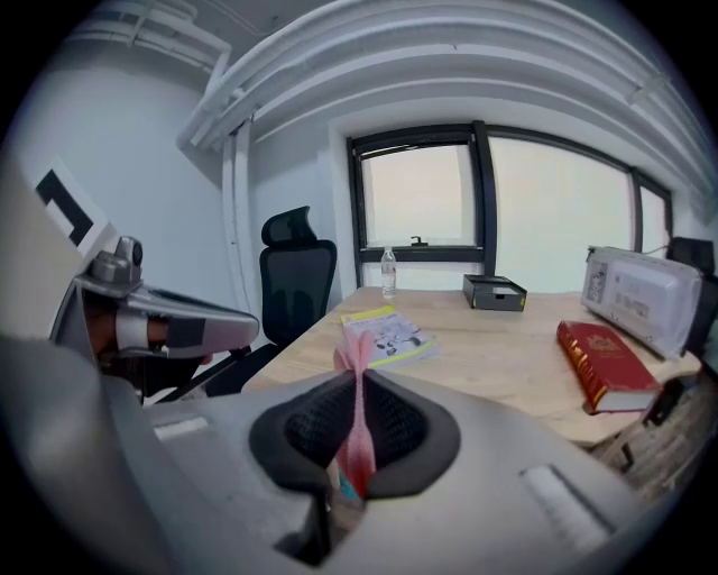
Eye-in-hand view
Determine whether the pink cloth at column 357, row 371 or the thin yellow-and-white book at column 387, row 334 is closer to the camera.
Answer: the pink cloth
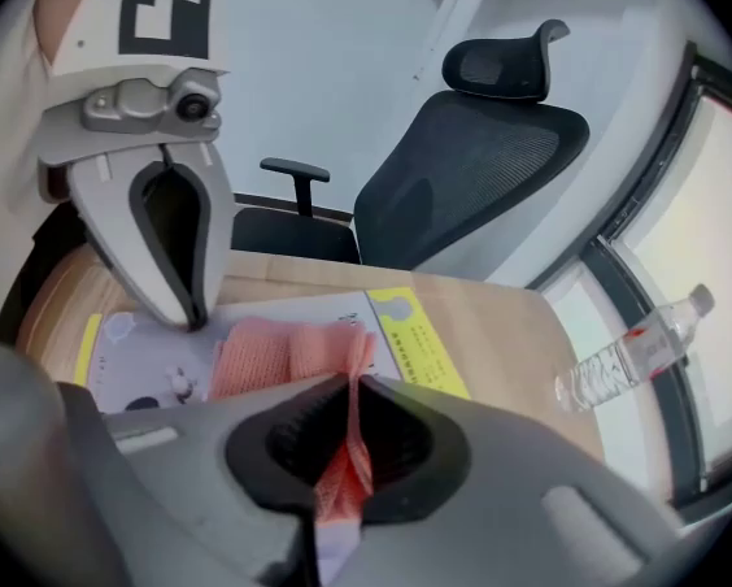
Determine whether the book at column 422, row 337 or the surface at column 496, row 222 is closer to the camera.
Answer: the book at column 422, row 337
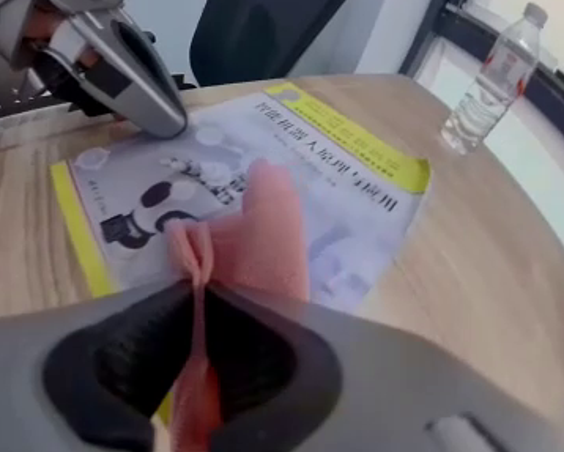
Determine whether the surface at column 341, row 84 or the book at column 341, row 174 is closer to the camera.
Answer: the book at column 341, row 174
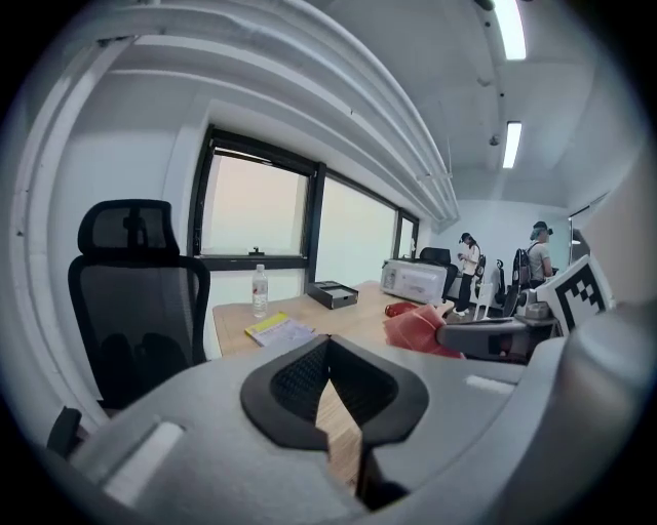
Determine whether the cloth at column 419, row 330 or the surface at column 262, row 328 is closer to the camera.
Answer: the cloth at column 419, row 330
